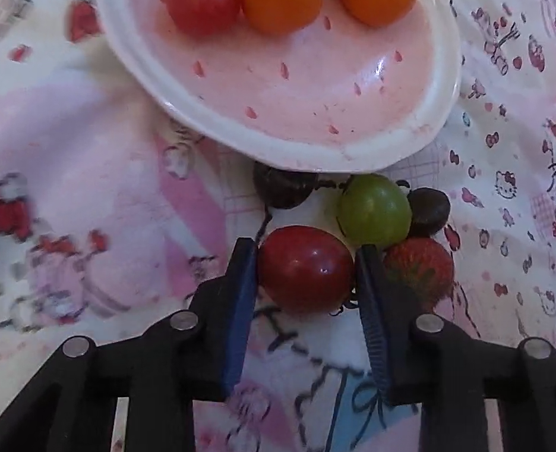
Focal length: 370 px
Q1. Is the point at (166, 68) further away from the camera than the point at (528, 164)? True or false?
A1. false

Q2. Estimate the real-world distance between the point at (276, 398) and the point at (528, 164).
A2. 20.2 centimeters

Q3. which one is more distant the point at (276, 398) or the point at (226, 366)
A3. the point at (276, 398)

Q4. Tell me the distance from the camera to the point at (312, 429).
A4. 12.0 centimeters

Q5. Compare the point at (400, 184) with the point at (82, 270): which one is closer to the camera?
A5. the point at (82, 270)

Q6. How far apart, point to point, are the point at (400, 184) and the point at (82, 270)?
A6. 14.6 centimeters

